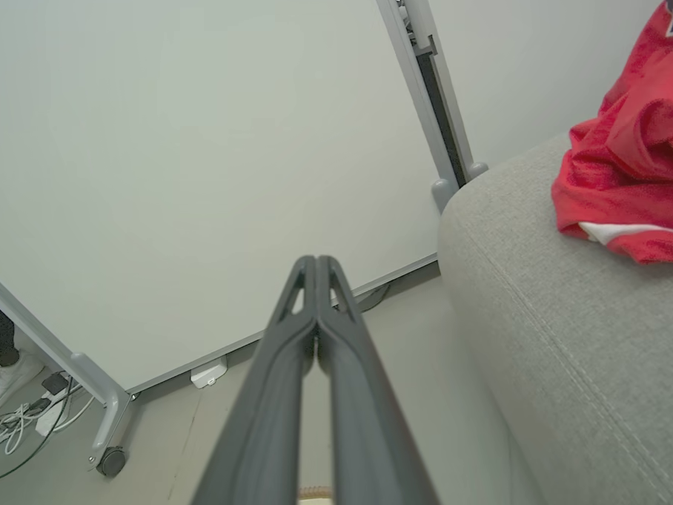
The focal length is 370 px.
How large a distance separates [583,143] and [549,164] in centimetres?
14.1

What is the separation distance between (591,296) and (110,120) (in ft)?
2.483

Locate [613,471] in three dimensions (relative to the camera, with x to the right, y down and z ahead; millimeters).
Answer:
(156, 123, 205)

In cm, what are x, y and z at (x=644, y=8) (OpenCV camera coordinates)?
(55.2, -43.7, 63.7)

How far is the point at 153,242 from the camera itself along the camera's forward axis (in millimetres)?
761

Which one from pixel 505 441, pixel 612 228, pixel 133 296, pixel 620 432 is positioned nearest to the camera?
pixel 620 432

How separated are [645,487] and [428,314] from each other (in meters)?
0.647

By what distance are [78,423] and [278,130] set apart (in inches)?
43.30

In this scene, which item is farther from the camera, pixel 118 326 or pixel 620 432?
pixel 118 326

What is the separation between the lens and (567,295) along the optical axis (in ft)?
0.912

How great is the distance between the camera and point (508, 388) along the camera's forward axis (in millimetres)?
333

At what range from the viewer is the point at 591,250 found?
0.288m

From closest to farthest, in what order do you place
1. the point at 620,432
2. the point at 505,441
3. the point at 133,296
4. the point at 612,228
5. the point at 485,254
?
the point at 620,432, the point at 612,228, the point at 485,254, the point at 505,441, the point at 133,296

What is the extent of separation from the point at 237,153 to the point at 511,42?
1.770ft

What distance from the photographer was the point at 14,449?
1.099m

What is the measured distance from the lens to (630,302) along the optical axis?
24.3 cm

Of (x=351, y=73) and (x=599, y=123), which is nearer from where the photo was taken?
(x=599, y=123)

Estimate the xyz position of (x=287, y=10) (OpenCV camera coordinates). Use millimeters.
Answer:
(-82, -404, 593)

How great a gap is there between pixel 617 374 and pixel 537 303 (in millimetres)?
80

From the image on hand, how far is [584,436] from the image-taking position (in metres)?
0.229

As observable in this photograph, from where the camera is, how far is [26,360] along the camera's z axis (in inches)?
60.39

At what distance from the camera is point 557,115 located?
0.727 m

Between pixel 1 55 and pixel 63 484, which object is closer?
pixel 1 55
